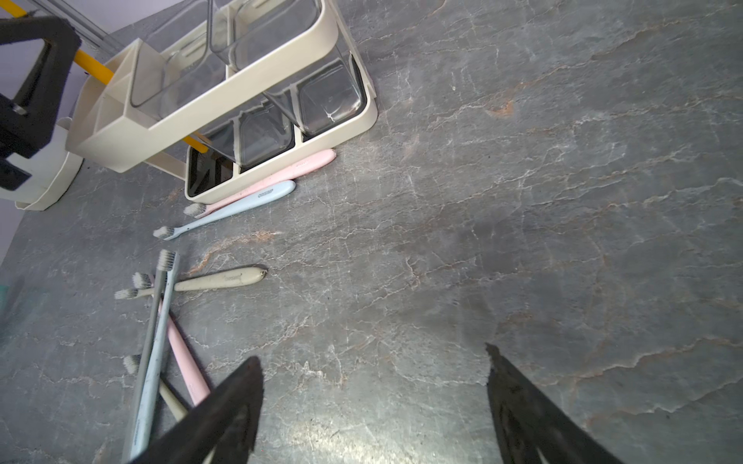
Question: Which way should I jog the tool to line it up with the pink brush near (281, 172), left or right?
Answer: Left.

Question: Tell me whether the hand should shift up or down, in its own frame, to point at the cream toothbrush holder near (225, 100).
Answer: Up.

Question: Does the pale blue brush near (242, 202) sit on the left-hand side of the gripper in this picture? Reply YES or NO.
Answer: YES.

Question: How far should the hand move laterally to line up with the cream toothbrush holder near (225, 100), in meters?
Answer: Left 0.111 m.

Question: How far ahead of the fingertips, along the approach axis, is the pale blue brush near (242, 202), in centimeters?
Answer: Around 19.0 cm.

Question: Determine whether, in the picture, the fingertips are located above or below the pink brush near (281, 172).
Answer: Below.

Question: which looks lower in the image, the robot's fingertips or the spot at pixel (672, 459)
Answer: The spot at pixel (672, 459).

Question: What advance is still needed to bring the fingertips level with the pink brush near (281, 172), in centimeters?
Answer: Around 19.7 cm.

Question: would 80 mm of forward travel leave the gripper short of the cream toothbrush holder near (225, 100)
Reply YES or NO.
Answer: YES.

